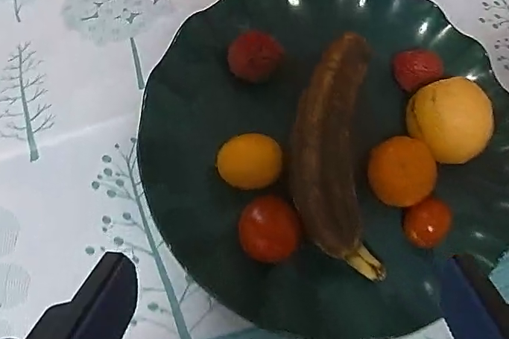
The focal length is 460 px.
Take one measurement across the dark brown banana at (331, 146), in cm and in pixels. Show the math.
Real span ≈ 12.1 cm
Opposite edges: (325, 49), (339, 257)
Span in the image = √((339 − 325)² + (257 − 49)²) = 208 px
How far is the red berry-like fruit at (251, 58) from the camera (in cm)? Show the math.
Real span ≈ 3.3 cm
Opposite edges: (235, 75), (273, 37)
Span in the image = √((273 − 235)² + (75 − 37)²) = 54 px
Distance from the camera = focal length × real span / span in the image = 460 × 3.3 / 54 = 28.1 cm
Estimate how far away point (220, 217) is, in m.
0.250
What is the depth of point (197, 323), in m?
0.240
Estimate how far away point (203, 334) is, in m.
0.238
